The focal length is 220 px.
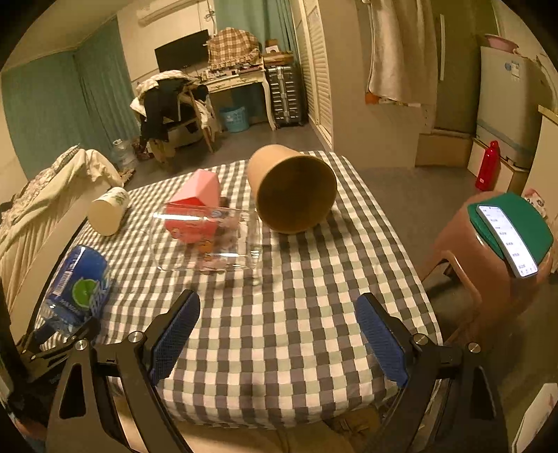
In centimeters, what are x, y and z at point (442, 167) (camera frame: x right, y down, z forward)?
(126.9, -46.9, 127.7)

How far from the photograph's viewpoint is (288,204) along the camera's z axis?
10.64 inches

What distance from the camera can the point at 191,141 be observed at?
2.241 metres

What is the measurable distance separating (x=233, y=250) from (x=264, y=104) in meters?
2.594

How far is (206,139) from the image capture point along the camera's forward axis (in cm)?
188.9

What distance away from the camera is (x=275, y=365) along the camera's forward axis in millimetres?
135

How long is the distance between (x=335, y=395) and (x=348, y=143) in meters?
1.323

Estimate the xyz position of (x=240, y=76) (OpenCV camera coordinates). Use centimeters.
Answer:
(-39.4, -154.9, 181.5)

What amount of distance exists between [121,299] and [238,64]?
2.537m

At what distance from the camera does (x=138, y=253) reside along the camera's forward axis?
0.825ft

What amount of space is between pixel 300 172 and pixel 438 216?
3.485ft

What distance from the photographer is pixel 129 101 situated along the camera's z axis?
221.5 cm

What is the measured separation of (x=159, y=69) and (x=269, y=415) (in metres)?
3.230

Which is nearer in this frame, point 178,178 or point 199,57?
point 178,178

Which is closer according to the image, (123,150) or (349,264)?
(349,264)

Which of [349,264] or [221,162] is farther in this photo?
[221,162]

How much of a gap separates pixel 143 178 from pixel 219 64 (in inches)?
59.74

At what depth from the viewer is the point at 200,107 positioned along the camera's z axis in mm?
1637

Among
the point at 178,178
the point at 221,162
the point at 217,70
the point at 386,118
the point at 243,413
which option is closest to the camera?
the point at 243,413

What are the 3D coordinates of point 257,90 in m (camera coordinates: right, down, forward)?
(-0.252, -1.599, 2.164)

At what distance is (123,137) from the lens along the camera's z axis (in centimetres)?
258.7

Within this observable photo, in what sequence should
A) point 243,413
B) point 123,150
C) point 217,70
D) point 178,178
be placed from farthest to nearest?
point 123,150
point 217,70
point 178,178
point 243,413

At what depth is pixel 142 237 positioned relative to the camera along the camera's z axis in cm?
27.7
